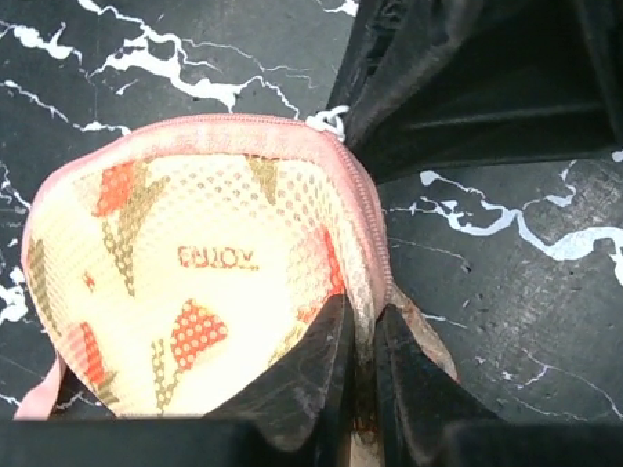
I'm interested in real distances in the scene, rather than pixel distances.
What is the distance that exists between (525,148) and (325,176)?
0.052 m

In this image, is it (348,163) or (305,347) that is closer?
(305,347)

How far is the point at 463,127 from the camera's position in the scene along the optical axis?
5.66 inches

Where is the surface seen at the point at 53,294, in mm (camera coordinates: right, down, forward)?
(-79, 19, 192)

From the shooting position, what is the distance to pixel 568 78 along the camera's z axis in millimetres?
121

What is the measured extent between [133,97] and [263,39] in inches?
2.53

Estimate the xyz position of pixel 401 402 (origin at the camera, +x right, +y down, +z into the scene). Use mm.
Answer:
(13, 24, 83)

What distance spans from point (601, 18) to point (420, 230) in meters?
0.170

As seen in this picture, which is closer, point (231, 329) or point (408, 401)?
point (408, 401)

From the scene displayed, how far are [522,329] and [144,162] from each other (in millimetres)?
172

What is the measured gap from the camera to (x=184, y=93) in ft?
0.899

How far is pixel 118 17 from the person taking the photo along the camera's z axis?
27.9cm

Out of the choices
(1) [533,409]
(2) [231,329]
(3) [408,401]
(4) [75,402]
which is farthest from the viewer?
(4) [75,402]

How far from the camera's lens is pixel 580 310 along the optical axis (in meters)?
0.247

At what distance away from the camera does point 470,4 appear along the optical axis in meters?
0.089

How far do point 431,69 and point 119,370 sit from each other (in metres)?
0.130

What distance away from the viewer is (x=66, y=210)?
0.178 meters

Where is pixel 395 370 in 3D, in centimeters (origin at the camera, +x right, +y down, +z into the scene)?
(1.4, 2.2, 9.5)

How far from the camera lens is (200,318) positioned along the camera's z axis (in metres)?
0.167

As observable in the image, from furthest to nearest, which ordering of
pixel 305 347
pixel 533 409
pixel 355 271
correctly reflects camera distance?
pixel 533 409, pixel 355 271, pixel 305 347

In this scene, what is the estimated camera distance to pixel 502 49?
11.6 centimetres

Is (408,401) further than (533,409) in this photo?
No

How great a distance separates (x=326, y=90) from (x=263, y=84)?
2.9cm
